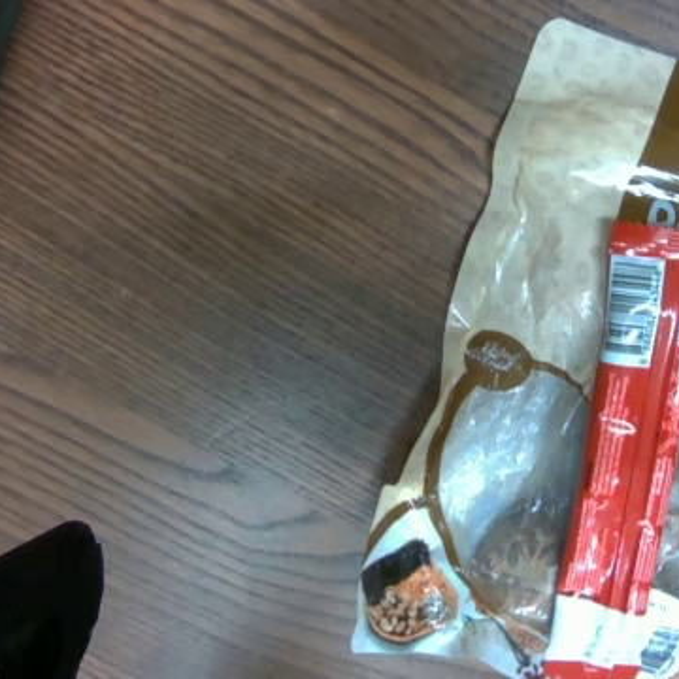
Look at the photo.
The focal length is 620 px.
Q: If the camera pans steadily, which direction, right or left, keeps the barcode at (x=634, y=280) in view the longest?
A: right
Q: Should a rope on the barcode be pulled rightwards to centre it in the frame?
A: no
